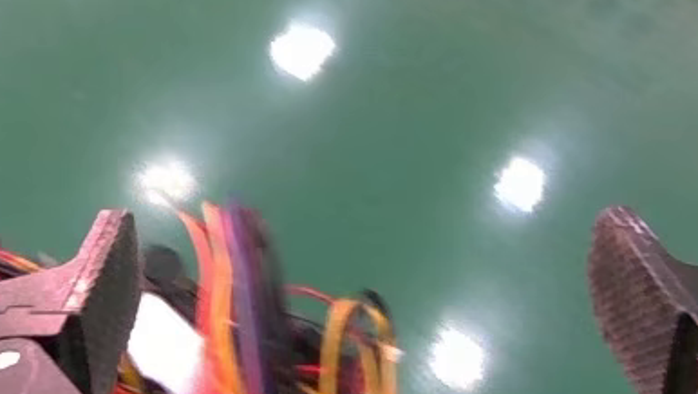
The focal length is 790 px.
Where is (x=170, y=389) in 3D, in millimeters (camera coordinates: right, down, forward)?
(-71, 77, 312)

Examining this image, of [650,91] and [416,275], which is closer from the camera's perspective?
[416,275]

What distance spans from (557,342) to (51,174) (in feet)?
3.975

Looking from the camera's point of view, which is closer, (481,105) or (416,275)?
(416,275)

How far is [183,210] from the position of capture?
1.707 metres

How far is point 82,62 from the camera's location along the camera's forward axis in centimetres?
188.0

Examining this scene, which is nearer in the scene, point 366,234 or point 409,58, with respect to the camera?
point 366,234

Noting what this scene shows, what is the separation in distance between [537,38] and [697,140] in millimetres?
654

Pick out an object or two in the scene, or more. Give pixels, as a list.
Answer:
- wires (264, 369)

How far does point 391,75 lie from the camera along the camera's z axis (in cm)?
234.1

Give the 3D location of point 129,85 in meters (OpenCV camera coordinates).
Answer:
(-0.534, -0.269, 1.888)

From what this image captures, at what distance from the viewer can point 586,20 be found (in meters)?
3.110

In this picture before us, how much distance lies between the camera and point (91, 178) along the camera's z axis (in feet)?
5.465

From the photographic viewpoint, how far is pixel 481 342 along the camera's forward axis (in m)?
1.788

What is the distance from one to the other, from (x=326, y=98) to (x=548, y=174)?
2.271 feet

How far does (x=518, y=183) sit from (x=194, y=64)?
3.104 ft

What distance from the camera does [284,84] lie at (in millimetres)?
2123

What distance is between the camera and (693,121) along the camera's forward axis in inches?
113.41
